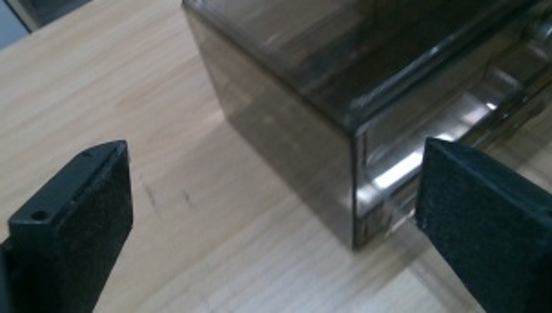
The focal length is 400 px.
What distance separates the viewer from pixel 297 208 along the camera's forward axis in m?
0.24

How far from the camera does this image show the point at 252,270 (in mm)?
224

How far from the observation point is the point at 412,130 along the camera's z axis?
6.54 inches

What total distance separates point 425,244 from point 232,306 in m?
0.11

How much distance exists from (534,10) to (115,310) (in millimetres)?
251

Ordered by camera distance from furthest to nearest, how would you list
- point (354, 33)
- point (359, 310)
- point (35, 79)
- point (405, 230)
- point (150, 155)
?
point (35, 79) → point (150, 155) → point (405, 230) → point (359, 310) → point (354, 33)

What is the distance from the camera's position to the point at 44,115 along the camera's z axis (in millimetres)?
321

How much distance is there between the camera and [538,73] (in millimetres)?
219

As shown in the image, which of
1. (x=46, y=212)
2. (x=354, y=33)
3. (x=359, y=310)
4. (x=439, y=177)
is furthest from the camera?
(x=359, y=310)

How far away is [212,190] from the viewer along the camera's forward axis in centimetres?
25.7

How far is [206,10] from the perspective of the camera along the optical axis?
0.651ft

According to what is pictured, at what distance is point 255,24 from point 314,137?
0.06m

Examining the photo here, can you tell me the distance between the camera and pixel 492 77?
18.4 cm

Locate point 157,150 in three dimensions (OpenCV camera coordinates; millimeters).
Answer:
(-87, -5, 282)

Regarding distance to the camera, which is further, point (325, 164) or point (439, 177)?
point (325, 164)

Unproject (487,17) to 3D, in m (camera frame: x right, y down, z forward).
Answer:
(0.083, -0.055, 0.162)

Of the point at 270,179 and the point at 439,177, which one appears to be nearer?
the point at 439,177

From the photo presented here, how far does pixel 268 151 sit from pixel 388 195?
79 millimetres

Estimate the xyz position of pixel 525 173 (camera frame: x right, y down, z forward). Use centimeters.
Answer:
(13.8, 0.9, 23.6)

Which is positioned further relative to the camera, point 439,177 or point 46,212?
point 439,177

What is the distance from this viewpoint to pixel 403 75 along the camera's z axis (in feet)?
0.49

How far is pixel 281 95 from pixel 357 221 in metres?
0.07

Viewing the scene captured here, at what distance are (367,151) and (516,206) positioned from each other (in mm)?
80
